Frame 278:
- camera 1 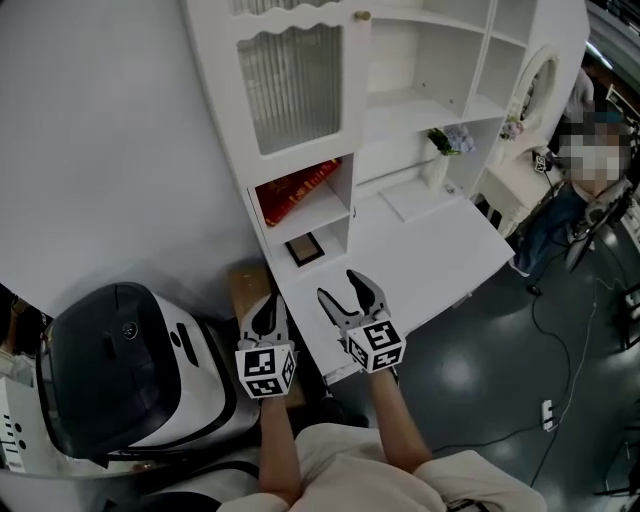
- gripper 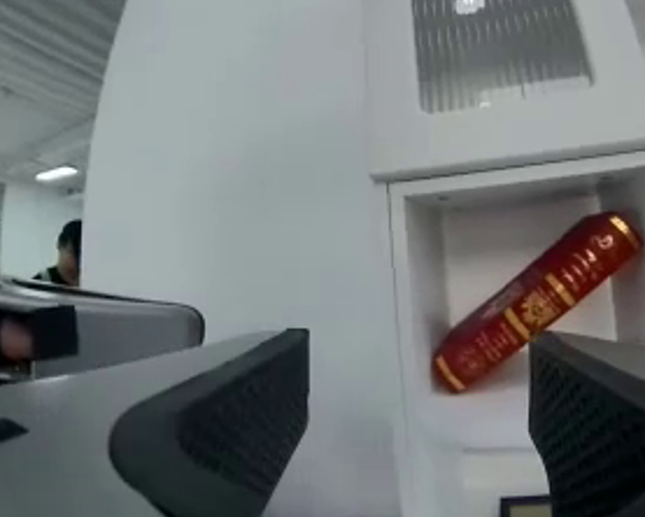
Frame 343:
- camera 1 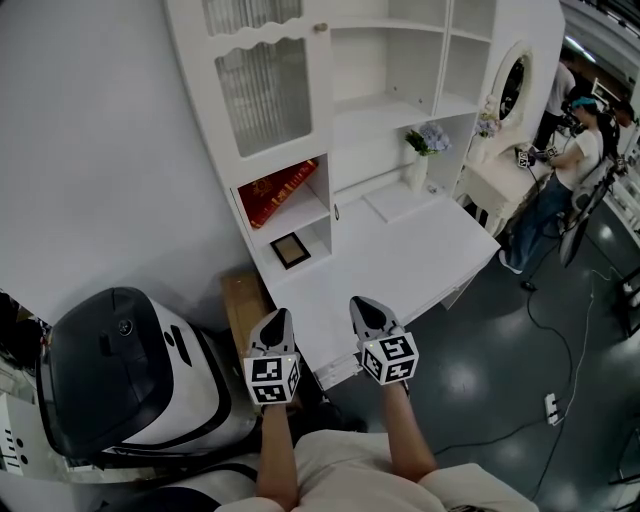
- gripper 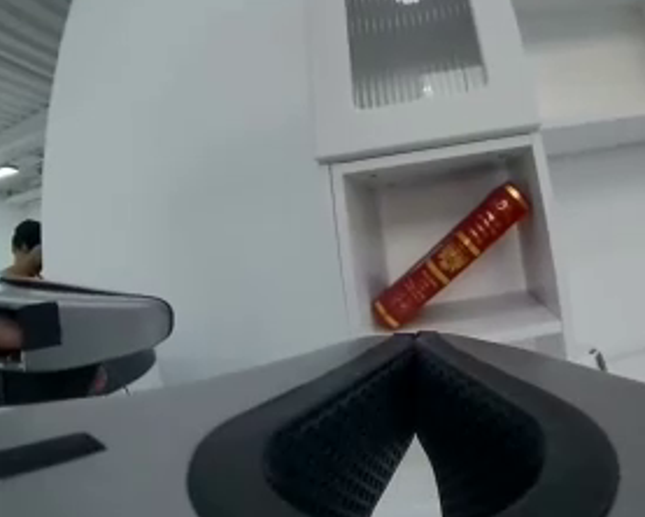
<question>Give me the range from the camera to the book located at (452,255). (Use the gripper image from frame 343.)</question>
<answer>46cm</answer>
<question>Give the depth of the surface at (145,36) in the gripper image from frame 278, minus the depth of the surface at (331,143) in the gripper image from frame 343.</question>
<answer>56cm</answer>
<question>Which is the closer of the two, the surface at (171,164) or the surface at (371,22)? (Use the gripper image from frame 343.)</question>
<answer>The surface at (371,22)</answer>
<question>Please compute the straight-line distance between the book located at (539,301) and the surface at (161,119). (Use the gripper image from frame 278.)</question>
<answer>98cm</answer>
